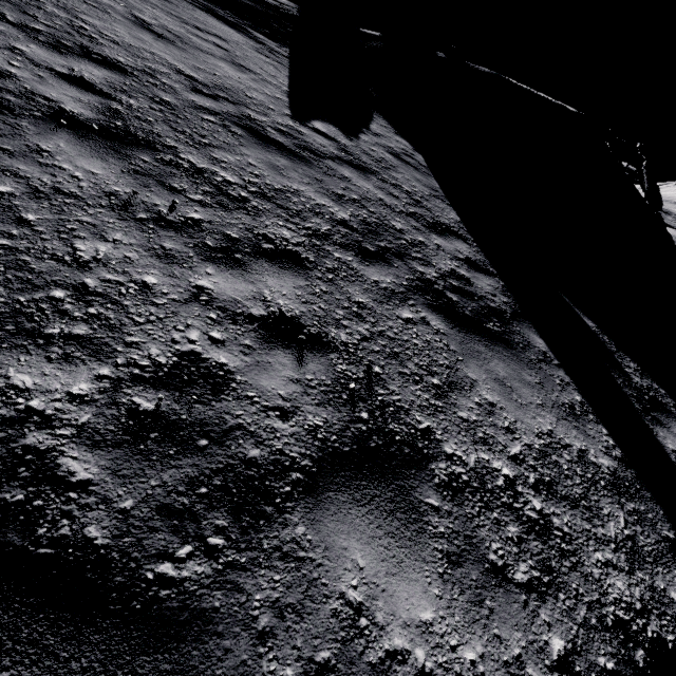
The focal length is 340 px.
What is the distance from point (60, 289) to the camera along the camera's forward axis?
6.93ft

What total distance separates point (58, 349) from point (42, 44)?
4.91 m

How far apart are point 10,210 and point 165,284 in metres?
1.12

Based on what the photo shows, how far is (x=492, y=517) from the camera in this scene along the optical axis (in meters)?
2.37

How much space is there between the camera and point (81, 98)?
377cm

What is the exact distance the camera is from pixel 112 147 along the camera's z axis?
340 centimetres

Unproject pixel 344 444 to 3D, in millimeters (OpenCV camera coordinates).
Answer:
(46, 707, 2250)

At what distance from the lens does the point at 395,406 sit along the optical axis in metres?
2.69

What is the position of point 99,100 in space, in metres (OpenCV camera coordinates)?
(-2.76, -2.75, 3.91)

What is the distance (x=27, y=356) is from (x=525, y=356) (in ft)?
15.3

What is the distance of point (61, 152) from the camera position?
9.87ft

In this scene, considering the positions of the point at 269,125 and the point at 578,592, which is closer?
the point at 578,592

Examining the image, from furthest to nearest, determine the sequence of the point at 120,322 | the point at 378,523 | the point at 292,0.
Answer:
the point at 292,0 → the point at 120,322 → the point at 378,523

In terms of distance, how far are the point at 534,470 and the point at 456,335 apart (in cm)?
154

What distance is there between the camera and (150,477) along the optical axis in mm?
1649

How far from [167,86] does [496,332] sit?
5.95 metres

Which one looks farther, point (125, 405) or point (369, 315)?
point (369, 315)

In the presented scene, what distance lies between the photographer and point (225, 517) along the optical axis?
65.9 inches

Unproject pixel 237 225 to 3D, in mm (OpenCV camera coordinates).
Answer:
(-1022, -1140, 3426)

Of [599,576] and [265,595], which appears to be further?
[599,576]

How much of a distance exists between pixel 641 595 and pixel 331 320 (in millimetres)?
3132

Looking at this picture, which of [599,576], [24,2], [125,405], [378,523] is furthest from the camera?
[24,2]

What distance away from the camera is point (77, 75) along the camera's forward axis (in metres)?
4.09
